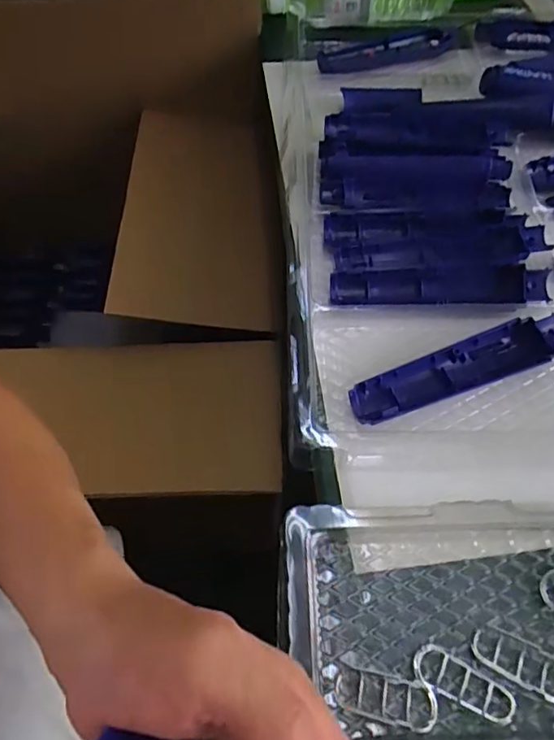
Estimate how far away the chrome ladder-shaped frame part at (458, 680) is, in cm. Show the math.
Edge pixels: (413, 656), (512, 718)
Physical span ≈ 6.2 cm
Span in pixels = sqrt((512 - 413)^2 + (718 - 656)^2) = 117 px
Focal length ≈ 550 px
Distance from the camera = focal length * physical span / span in pixels = 550 * 6.2 / 117 = 29.1 cm
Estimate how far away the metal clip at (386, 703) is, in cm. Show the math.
Edge pixels: (333, 688), (438, 711)
Physical span ≈ 5.6 cm
Span in pixels = sqrt((438 - 333)^2 + (711 - 688)^2) = 107 px
Distance from the camera = focal length * physical span / span in pixels = 550 * 5.6 / 107 = 28.8 cm
